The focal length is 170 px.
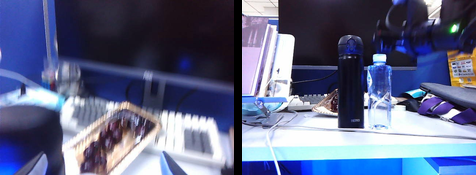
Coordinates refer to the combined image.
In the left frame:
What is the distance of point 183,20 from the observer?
364 millimetres

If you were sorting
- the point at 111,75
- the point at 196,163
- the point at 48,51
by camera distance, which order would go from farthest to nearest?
the point at 48,51 > the point at 111,75 > the point at 196,163

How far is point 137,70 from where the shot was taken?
44.0 cm

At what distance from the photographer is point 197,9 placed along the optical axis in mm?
347

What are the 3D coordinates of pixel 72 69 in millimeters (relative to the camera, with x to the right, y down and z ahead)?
(-170, -64, 609)

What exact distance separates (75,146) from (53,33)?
541 mm

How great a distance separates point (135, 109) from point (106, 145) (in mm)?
132

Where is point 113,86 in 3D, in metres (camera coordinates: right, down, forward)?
(-0.023, -0.002, 0.642)

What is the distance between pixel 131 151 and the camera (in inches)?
13.65

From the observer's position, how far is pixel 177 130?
433mm

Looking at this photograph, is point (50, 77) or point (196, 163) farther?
point (50, 77)

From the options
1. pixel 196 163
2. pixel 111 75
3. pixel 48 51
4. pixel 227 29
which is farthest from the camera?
pixel 48 51

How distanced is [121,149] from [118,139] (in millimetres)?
27

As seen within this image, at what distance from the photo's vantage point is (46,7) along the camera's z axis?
2.277 ft

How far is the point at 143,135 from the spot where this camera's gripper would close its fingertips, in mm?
302

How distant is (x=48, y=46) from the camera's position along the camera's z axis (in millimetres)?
741

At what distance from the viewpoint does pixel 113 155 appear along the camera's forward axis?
353mm

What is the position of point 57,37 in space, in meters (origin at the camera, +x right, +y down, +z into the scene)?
(-0.192, -0.155, 0.523)

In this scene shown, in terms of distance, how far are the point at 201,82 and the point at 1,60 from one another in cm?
63.0

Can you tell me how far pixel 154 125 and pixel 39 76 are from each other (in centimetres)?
56.7

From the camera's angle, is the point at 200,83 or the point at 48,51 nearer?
the point at 200,83

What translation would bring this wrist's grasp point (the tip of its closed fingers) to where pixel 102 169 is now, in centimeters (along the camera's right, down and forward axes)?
(-2.3, 12.3, 22.9)

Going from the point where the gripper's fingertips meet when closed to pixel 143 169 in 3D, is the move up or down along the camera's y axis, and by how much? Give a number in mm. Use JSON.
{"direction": "down", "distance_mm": 144}

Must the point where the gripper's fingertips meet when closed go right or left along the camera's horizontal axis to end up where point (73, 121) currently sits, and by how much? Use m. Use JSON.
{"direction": "left", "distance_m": 0.121}

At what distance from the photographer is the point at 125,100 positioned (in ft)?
2.090

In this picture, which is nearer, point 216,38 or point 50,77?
point 216,38

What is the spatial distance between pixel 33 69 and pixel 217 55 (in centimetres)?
66.4
